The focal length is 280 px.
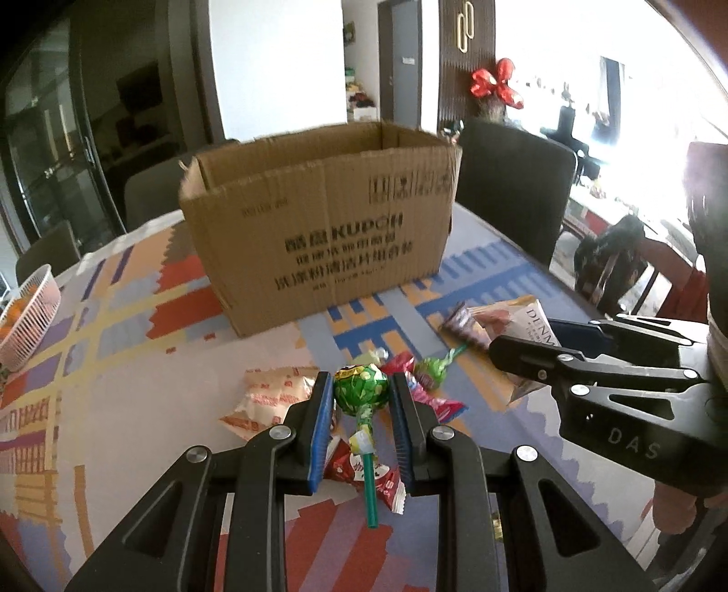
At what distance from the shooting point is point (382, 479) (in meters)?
0.15

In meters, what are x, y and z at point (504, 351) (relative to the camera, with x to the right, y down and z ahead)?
(0.075, 0.022, 0.131)

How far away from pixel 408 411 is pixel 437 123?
2649mm

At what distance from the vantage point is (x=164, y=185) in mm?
542

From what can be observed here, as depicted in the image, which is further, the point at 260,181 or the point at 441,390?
the point at 441,390

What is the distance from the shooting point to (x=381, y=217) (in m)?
0.22

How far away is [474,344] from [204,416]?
24.4cm

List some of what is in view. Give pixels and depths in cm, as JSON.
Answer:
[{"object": "green lollipop", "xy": [361, 390], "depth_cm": 11.2}, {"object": "fortune biscuit pack", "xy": [269, 396], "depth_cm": 17.4}, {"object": "open cardboard box", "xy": [319, 237], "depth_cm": 21.1}]

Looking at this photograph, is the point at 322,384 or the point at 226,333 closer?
the point at 322,384

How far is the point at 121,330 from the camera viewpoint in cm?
26.5

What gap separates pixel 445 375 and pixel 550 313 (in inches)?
6.58

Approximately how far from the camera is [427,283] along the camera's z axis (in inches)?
11.86

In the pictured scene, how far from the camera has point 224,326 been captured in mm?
267

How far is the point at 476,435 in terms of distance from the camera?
18.4cm

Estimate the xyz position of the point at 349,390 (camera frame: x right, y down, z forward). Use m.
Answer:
(-0.005, 0.033, 0.113)

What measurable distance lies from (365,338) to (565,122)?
12.515ft

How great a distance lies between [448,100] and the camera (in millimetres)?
1870

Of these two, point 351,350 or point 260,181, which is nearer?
point 260,181
